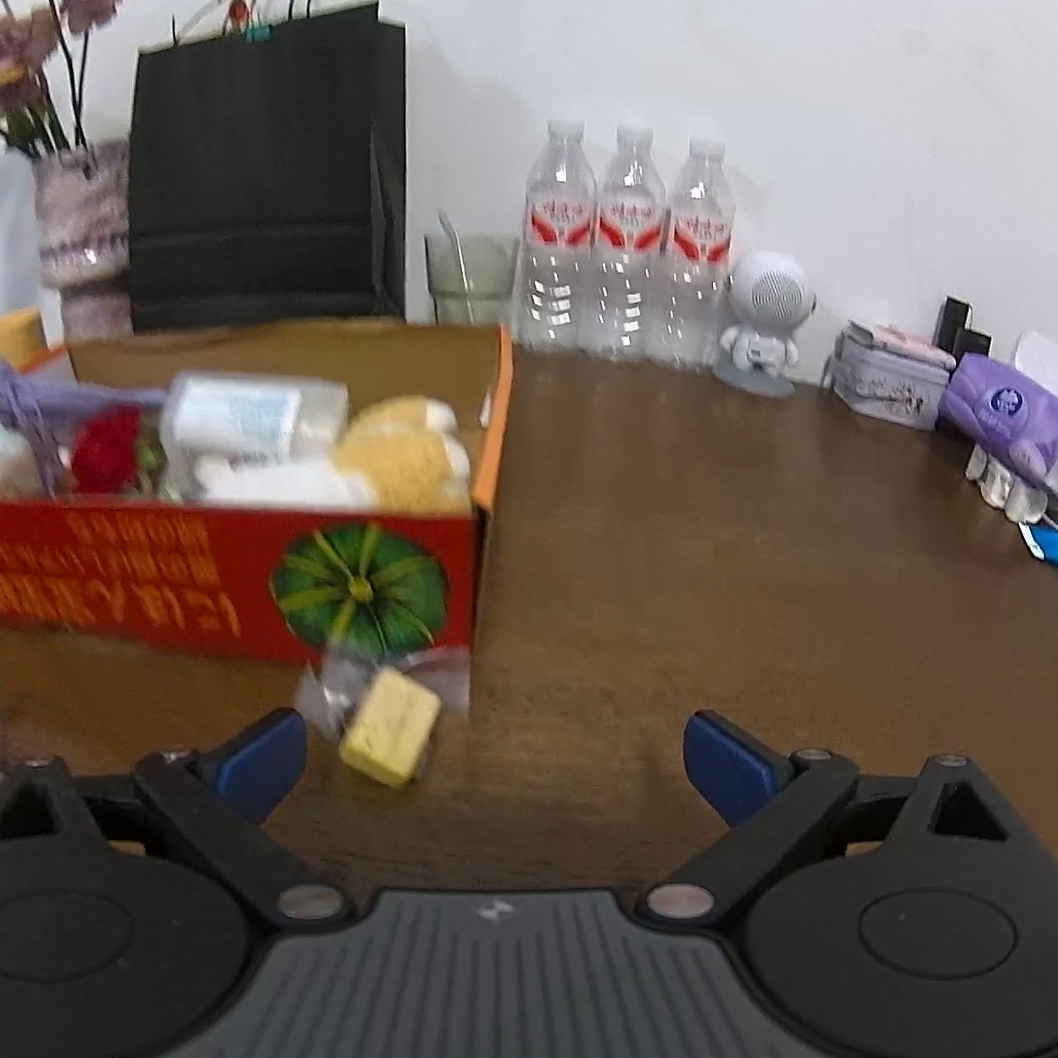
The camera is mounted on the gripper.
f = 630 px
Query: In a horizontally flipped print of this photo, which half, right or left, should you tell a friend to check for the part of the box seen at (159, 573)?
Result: Right
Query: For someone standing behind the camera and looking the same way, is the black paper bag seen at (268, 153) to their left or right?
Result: Left
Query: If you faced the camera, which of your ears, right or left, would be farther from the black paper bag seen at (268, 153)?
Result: Left
